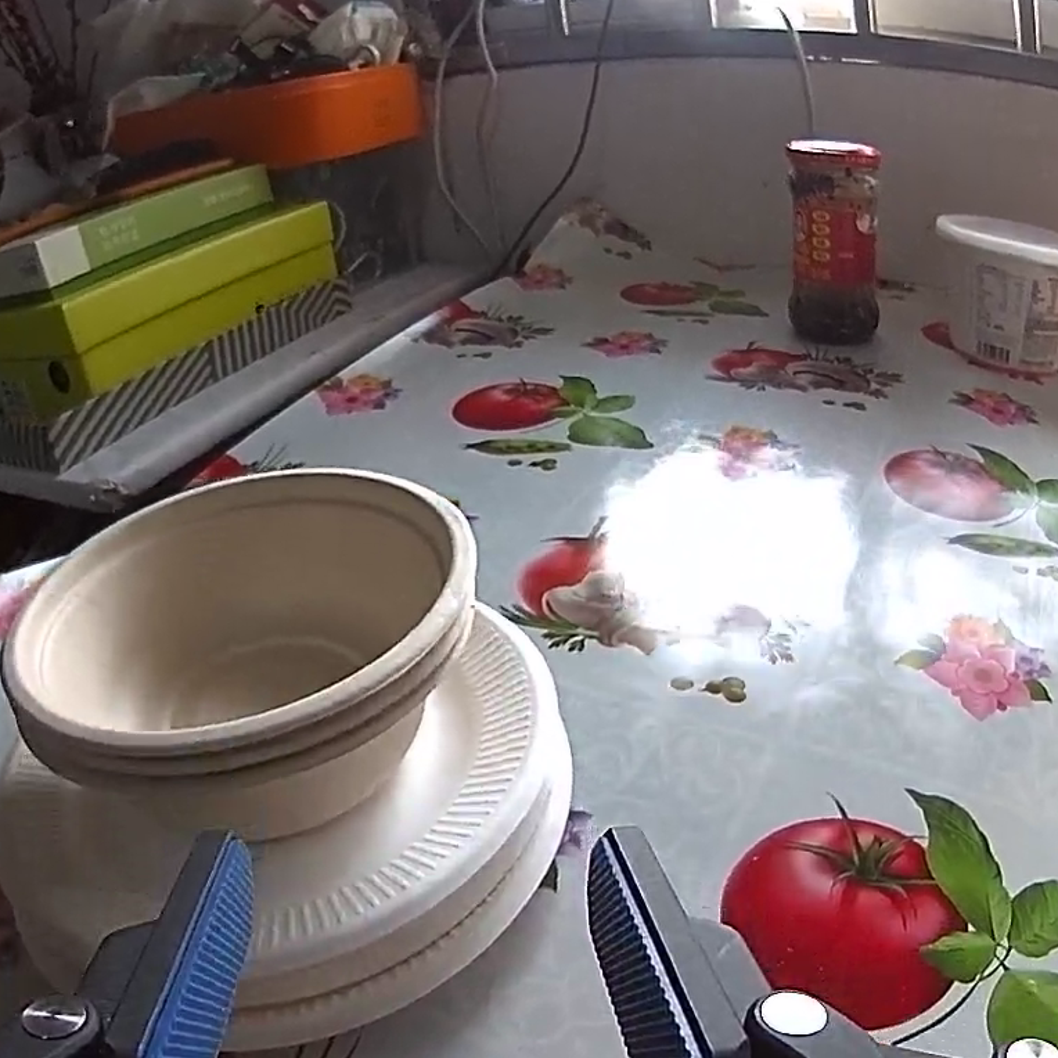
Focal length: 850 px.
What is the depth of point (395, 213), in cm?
78.1
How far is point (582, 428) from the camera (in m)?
0.44
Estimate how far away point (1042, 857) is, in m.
0.19
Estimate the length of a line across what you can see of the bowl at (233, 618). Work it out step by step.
True span ≈ 12.4 cm
Edge pixels: (3, 682), (474, 564)
Apparent span = sqrt((474 - 3)^2 + (682 - 564)^2) = 486 px
